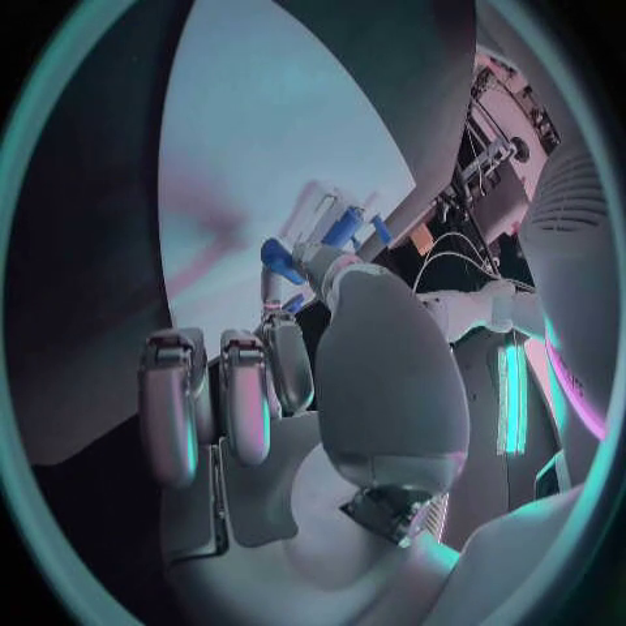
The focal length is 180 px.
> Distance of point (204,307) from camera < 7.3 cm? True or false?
false
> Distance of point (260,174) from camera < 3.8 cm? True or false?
false
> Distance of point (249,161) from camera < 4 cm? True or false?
false
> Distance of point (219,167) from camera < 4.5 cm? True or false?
false
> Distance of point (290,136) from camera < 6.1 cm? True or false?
false
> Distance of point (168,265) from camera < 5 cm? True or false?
false
